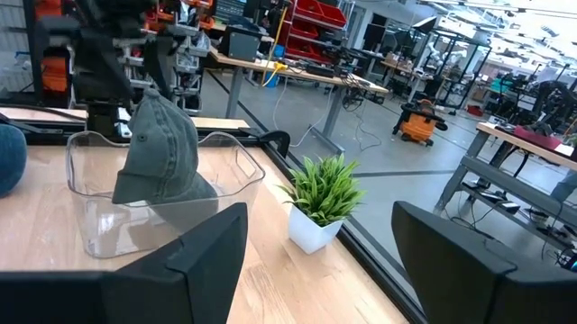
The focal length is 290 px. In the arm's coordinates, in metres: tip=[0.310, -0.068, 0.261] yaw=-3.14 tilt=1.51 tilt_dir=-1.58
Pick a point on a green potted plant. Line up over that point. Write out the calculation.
Green potted plant: at (325, 194)
Where the gripper would land: below the picture
Offset right in the picture ≈ 0.077 m
Offset up in the picture ≈ 0.285 m
Picture right, in the arm's axes = (cos(yaw), sin(yaw)) = (cos(-3.14), sin(-3.14)) = (-1.000, -0.002)
Picture up, in the arm's axes = (-sin(yaw), cos(yaw)) = (0.002, -1.000)
Move = offset right × picture right + offset up × picture up = 0.077 × (-1.000, -0.002) + 0.285 × (0.002, -1.000) = (-0.076, -0.285) m
Target = tip + move = (0.310, -0.068) + (-0.076, -0.285) = (0.234, -0.353) m
Length of the move = √((-0.076)² + (-0.285)²) = 0.295 m
Lined up already (within 0.02 m)? 0.295 ≥ 0.02, so no
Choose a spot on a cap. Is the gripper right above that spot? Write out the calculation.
Cap: at (159, 179)
Where the gripper would land: below the picture
Offset right in the picture ≈ -0.141 m
Offset up in the picture ≈ 0.213 m
Picture right, in the arm's axes = (cos(yaw), sin(yaw)) = (cos(-3.14), sin(-3.14)) = (-1.000, -0.002)
Picture up, in the arm's axes = (-sin(yaw), cos(yaw)) = (0.002, -1.000)
Move = offset right × picture right + offset up × picture up = -0.141 × (-1.000, -0.002) + 0.213 × (0.002, -1.000) = (0.141, -0.213) m
Target = tip + move = (0.310, -0.068) + (0.141, -0.213) = (0.451, -0.281) m
Length of the move = √(0.141² + (-0.213)²) = 0.255 m
Lined up (within 0.02 m)? 0.255 ≥ 0.02, so no
